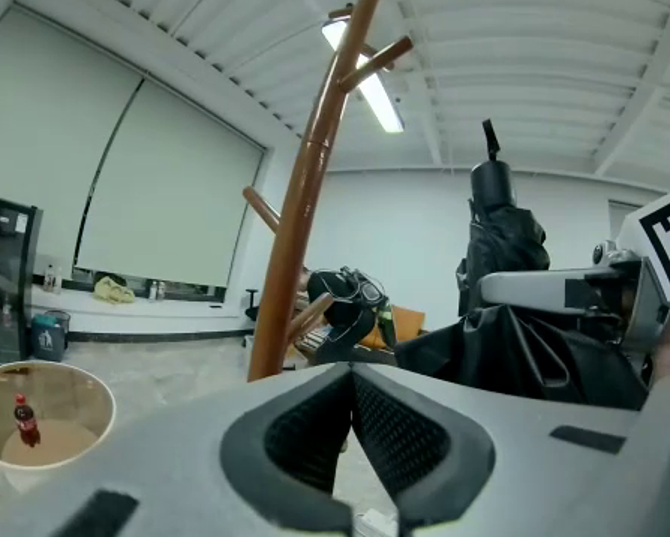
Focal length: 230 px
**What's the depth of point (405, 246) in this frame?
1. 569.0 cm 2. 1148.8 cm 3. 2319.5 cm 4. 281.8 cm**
4

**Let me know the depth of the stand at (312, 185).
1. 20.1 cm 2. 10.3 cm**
1

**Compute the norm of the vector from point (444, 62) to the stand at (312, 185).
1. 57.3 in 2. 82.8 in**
2

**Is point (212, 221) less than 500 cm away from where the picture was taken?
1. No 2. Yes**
2

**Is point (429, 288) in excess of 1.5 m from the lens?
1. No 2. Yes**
2

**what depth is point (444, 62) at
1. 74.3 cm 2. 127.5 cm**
2

